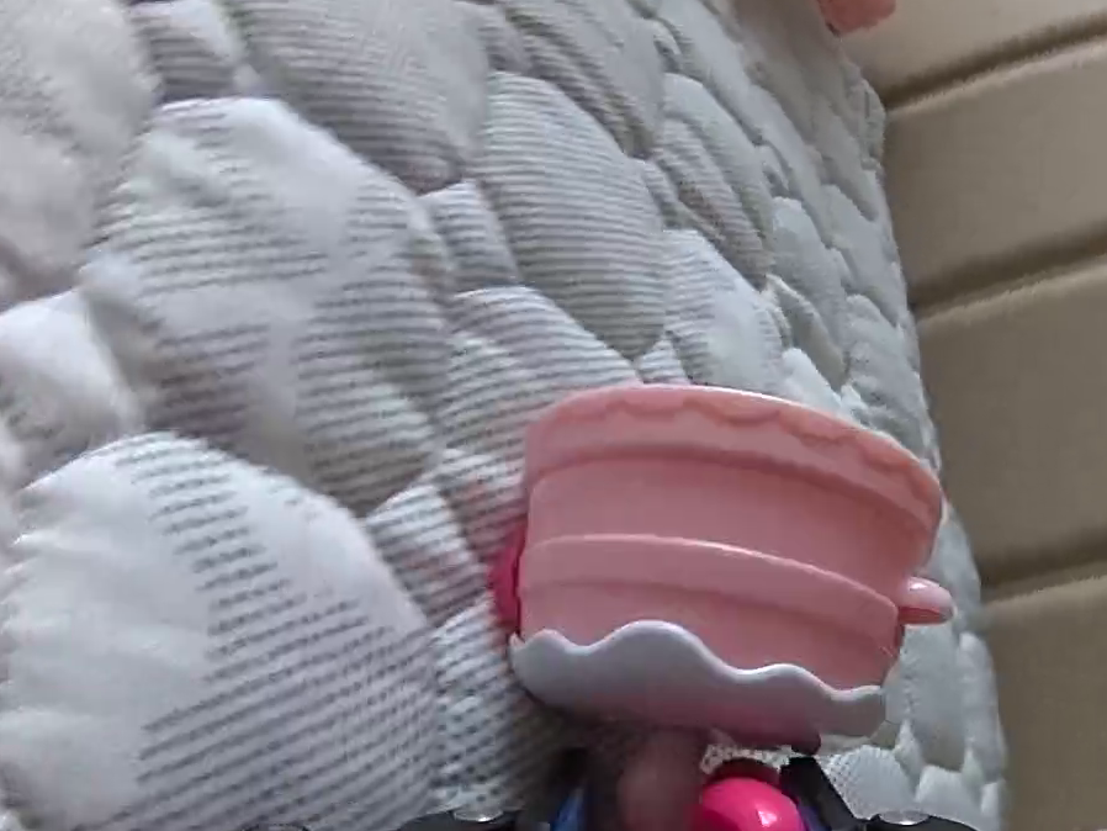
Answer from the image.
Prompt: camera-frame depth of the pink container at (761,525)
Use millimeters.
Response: Approx. 121 millimeters

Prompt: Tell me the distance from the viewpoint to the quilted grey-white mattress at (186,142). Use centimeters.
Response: Approx. 11.3 centimeters

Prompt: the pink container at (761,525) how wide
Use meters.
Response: Approx. 0.035 meters

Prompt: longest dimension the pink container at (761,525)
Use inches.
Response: Approx. 2.4 inches

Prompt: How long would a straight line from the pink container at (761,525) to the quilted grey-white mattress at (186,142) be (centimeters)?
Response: Approx. 10.3 centimeters

